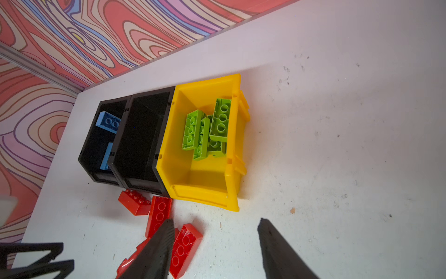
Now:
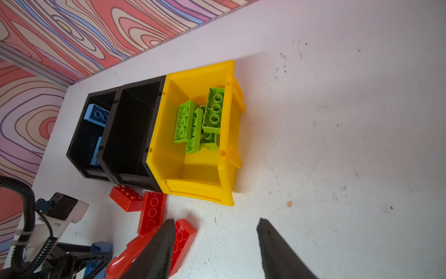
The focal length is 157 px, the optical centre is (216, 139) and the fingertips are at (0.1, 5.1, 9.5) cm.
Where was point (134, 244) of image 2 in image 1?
[142, 246]
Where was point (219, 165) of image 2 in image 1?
[226, 172]
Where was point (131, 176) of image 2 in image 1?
[140, 181]
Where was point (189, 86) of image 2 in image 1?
[197, 97]
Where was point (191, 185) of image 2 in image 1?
[197, 191]
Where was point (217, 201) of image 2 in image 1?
[223, 206]
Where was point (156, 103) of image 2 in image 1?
[166, 112]
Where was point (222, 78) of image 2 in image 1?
[228, 90]
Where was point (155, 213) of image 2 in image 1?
[162, 217]
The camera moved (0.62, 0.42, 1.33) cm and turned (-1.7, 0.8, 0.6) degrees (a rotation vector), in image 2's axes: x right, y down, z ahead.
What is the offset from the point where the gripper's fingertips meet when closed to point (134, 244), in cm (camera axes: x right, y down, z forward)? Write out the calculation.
Same point in image 1: (142, 246)
Lens distortion: small
Without the rotation = (142, 246) rotated by (1.7, -0.8, -0.6) degrees = (142, 241)
Parallax in x = 142 - 134 = 8 px, too small to triangulate
Depth ~ 23.6 cm
Right of the camera ~ -12.5 cm
Down from the camera ~ 14.7 cm
Offset = (right, down, depth) - fingertips = (-12.5, 14.7, 23.6) - (0.1, 5.1, 9.5) = (-12.6, 9.6, 14.1) cm
If I closed now, would that point be between the fingertips? no
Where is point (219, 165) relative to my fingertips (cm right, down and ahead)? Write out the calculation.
Same point in image 1: (226, 172)
Lens distortion: small
Without the rotation = (226, 172) rotated by (1.7, -0.8, -0.6) degrees = (224, 167)
Parallax in x = 224 - 219 = 5 px, too small to triangulate
Depth ~ 18.6 cm
Right of the camera ~ 0.3 cm
Down from the camera ~ 2.8 cm
Offset = (right, down, depth) - fingertips = (0.3, 2.8, 18.6) - (0.1, 5.1, 9.5) = (0.2, -2.3, 9.1) cm
If I closed now, would that point be between the fingertips? no
